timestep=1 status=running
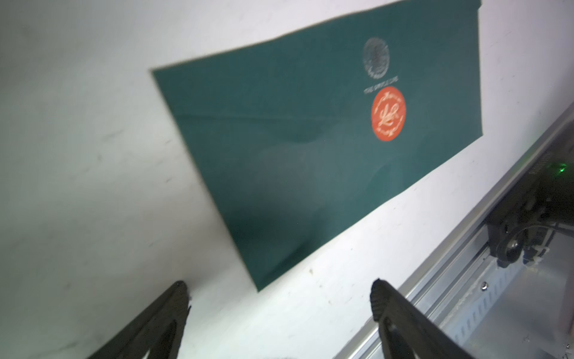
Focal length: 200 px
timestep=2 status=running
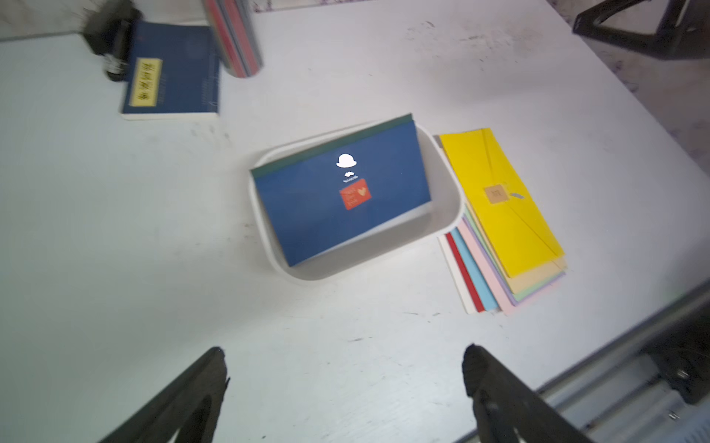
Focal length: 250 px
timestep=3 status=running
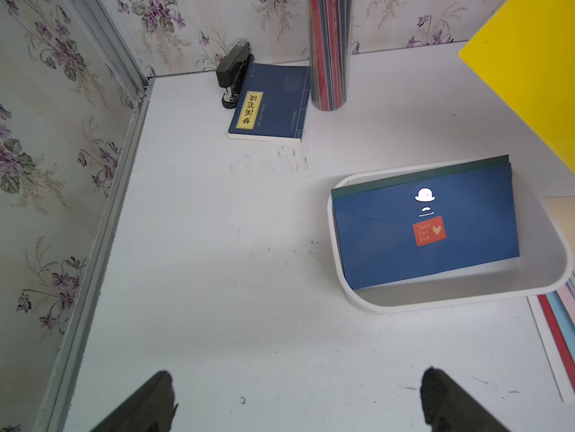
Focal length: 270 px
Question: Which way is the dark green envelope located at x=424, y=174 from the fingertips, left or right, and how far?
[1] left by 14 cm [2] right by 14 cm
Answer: 2

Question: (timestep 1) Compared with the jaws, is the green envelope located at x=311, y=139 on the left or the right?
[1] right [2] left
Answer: 1

